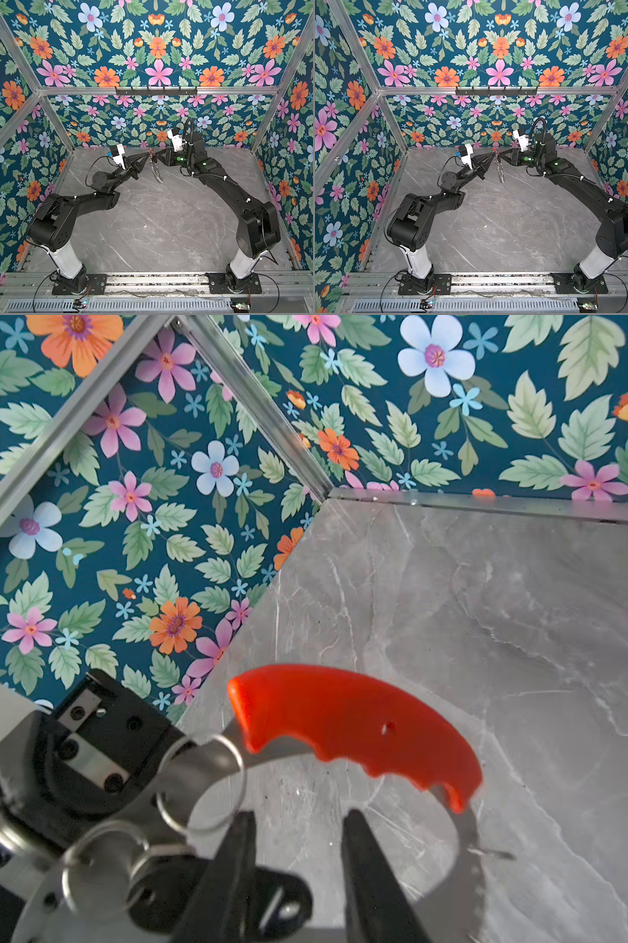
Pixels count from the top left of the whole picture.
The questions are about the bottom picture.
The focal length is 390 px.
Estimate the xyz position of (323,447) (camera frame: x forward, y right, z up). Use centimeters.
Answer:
(68.5, 1.6, 30.9)

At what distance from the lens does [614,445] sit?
0.374 m

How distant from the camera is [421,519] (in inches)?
22.09

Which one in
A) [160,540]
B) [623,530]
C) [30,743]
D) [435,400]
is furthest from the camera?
[160,540]

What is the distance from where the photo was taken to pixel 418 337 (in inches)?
15.72

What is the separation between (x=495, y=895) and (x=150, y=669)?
60.7cm

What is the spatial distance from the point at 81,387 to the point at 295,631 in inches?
17.51

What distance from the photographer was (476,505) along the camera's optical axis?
1.737ft

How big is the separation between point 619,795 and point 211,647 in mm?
642

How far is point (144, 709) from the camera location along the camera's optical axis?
0.179 metres

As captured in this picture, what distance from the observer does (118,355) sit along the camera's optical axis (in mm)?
521

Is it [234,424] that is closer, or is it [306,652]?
[306,652]

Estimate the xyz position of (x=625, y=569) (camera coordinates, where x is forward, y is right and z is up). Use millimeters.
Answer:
(370, 286, 53)

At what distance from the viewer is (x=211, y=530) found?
0.706 meters

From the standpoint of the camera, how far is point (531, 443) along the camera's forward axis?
16.77 inches

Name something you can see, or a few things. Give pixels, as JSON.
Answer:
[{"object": "black tag", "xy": [278, 906]}]

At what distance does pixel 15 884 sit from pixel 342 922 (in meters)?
0.319

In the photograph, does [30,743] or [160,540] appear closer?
[30,743]
